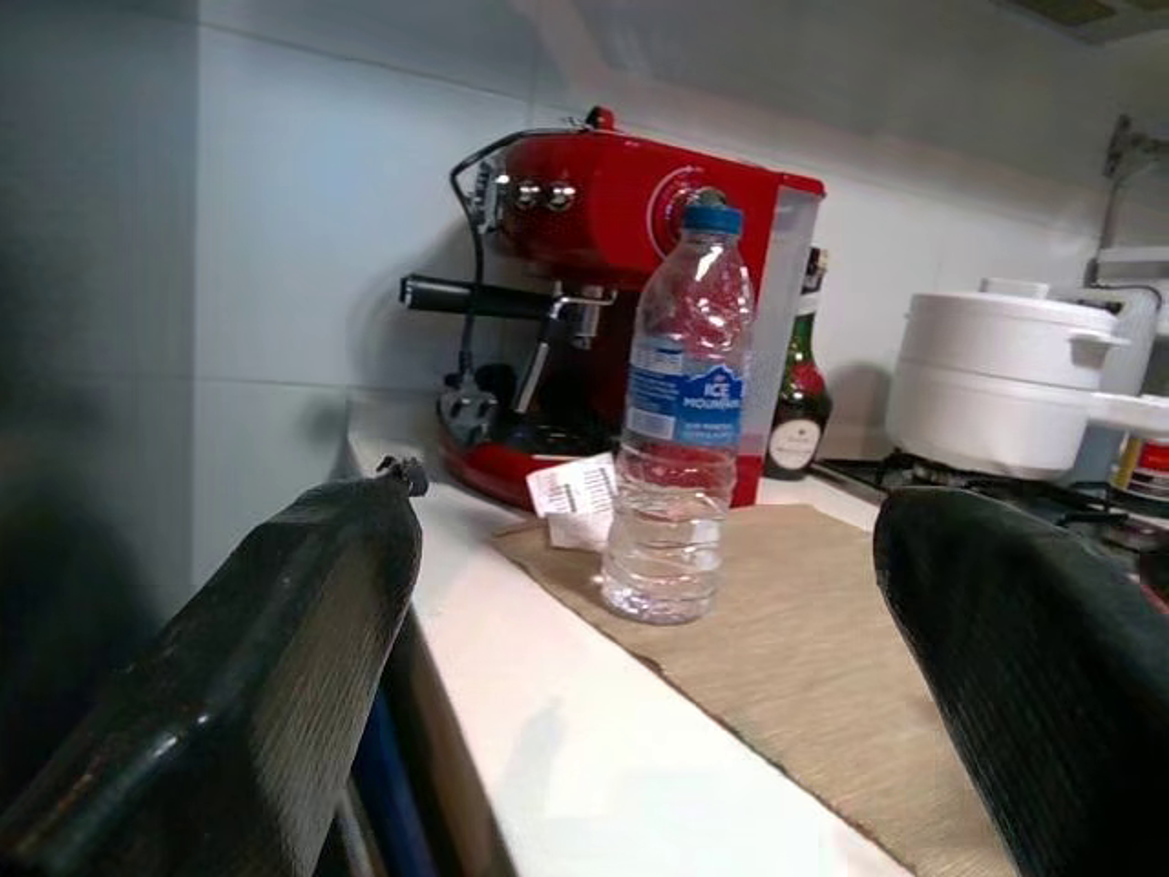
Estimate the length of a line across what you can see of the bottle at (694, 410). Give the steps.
Physical size ≈ 5.9 cm
Endpoints: (626, 399), (742, 418)
Size in pixels = √((742 − 626)² + (418 − 399)²) = 118 px
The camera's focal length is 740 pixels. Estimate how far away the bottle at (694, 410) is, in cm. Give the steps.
Distance from the camera = focal length × physical size / size in pixels = 740 × 5.9 / 118 = 37.0 cm
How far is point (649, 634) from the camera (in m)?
0.38
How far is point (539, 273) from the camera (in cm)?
59.7
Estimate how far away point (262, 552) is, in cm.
7.1
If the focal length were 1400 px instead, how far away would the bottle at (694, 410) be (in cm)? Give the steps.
Distance from the camera = focal length × physical size / size in pixels = 1400 × 5.9 / 118 = 70.0 cm
